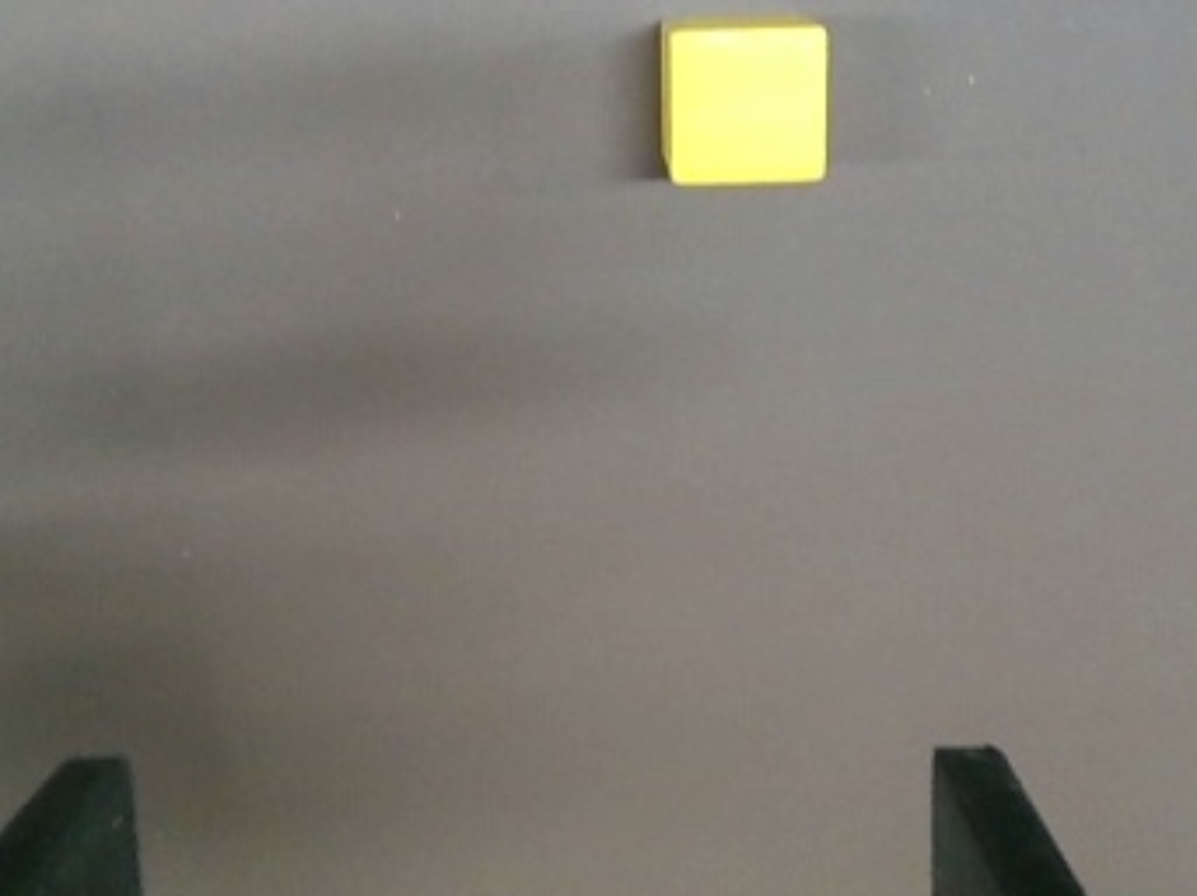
(1) How about the block, does it exceed 1.1 inches across? Return a boolean.
Solution: true
